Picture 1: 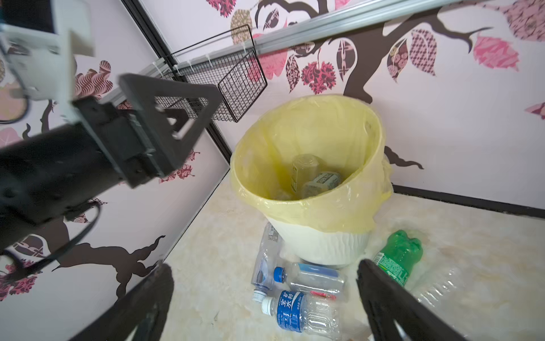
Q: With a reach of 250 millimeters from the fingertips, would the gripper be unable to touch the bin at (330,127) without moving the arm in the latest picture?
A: yes
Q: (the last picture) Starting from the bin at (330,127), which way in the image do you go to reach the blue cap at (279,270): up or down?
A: down
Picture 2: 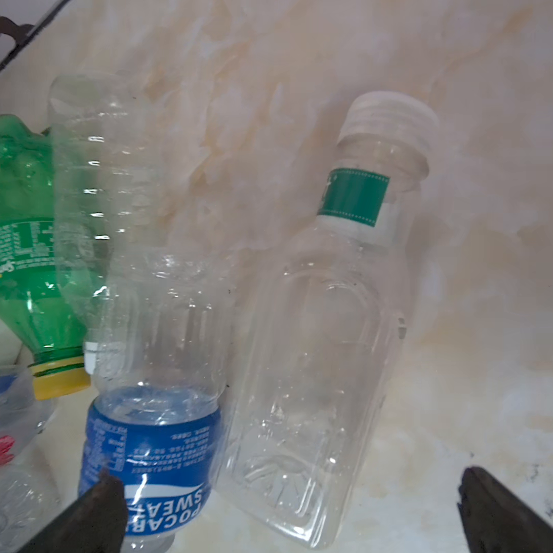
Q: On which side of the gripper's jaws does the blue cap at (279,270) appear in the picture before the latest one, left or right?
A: right
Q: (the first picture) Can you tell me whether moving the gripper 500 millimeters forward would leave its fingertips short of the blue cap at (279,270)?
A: no
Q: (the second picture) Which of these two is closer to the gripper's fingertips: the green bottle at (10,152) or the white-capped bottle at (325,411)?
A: white-capped bottle
